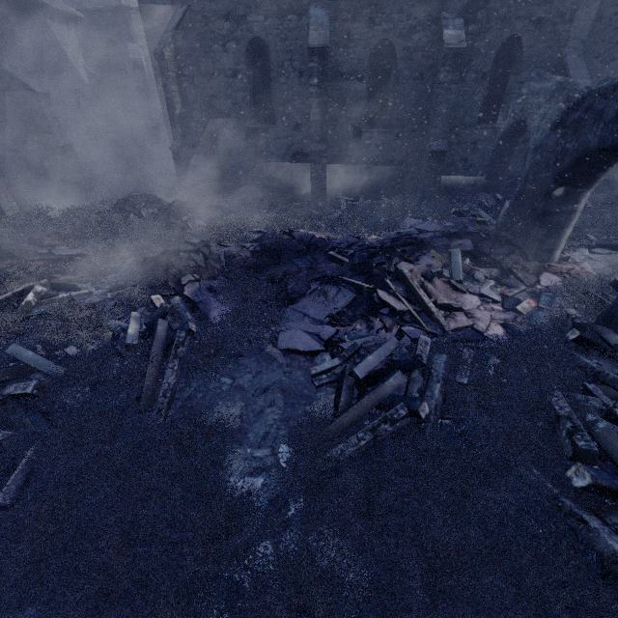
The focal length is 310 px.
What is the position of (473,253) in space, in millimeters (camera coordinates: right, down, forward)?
(4267, -1439, 8008)

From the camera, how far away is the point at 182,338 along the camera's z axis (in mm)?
5102

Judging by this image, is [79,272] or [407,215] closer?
[79,272]

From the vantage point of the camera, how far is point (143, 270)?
7.56 meters

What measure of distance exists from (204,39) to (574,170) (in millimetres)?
11808

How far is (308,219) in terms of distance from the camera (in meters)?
10.6

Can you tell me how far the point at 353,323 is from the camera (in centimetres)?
602

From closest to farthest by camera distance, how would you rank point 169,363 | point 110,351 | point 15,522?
point 15,522
point 169,363
point 110,351

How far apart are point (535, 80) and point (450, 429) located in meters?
12.2

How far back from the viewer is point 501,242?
26.6ft

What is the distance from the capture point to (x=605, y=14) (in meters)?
10.3

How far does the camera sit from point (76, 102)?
16562 millimetres

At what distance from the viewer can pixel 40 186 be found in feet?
45.7

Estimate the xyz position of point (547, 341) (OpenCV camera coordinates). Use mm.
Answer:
(4083, 555, 5301)

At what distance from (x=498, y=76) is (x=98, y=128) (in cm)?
2067

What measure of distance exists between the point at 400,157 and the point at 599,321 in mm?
9527

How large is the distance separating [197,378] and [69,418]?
5.68 ft

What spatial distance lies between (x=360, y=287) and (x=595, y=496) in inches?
174

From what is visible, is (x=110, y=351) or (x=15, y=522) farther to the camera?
(x=110, y=351)

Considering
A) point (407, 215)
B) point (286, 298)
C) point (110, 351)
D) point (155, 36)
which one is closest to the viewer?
point (110, 351)

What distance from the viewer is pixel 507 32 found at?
10281 mm

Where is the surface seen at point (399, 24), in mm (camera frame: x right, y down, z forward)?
(2988, -9412, 10227)

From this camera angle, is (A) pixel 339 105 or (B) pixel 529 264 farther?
(A) pixel 339 105
